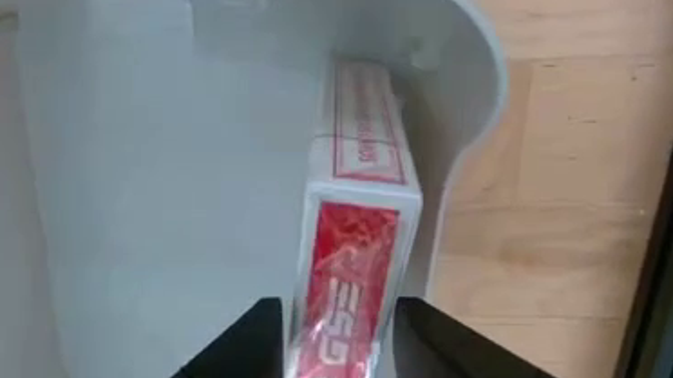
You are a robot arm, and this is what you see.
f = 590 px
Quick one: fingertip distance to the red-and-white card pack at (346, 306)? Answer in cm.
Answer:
around 0.9 cm
